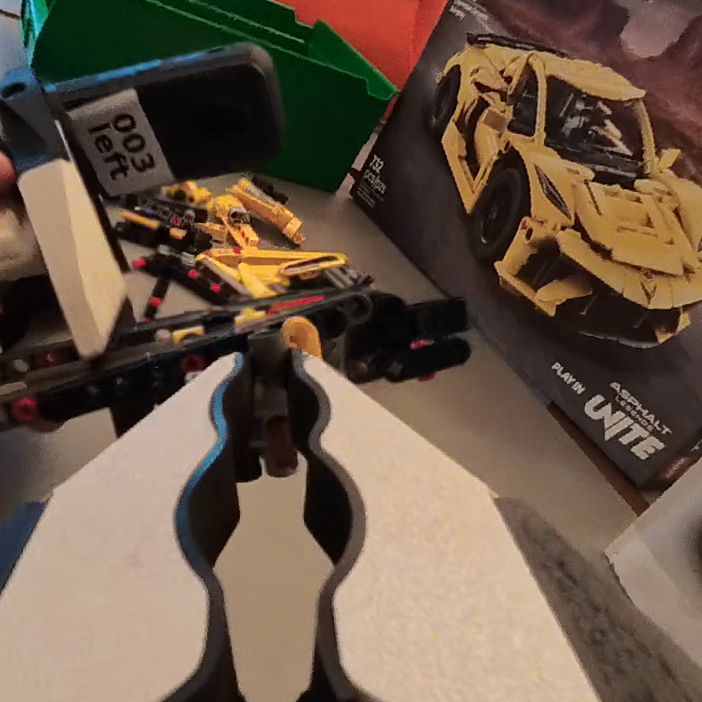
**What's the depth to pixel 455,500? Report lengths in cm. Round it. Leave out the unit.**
10

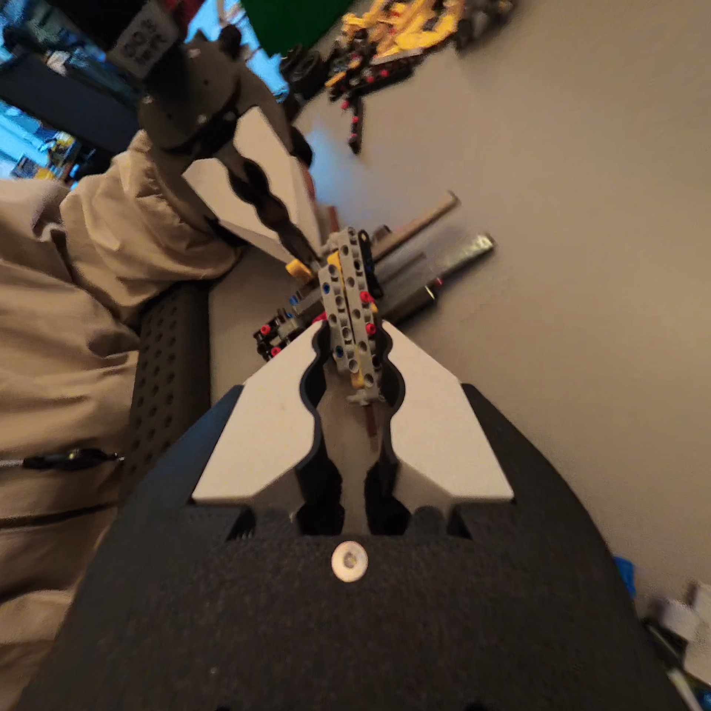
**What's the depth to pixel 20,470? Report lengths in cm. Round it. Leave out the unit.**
24

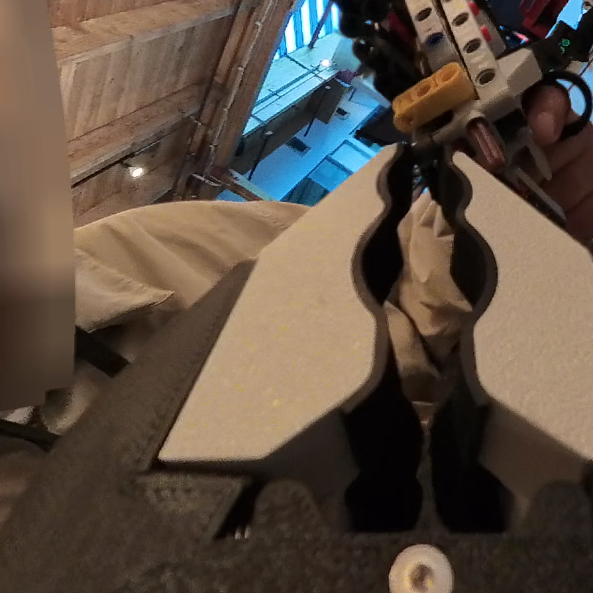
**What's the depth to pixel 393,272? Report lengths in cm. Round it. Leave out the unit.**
11

